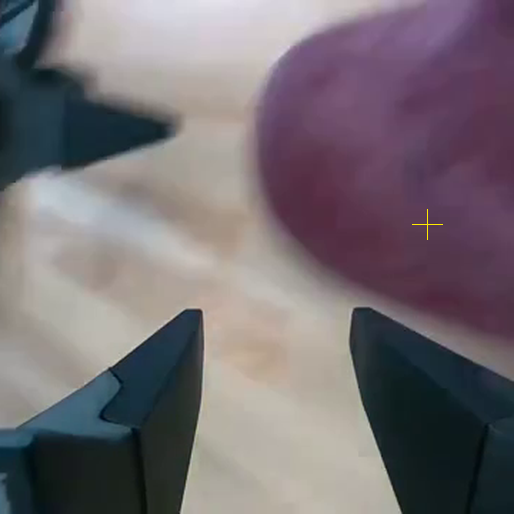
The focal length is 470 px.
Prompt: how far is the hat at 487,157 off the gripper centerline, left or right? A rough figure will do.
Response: Right: 92mm

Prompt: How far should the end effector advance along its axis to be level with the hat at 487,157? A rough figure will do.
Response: 100mm

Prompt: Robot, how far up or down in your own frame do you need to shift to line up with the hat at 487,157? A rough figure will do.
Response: Up: 27mm

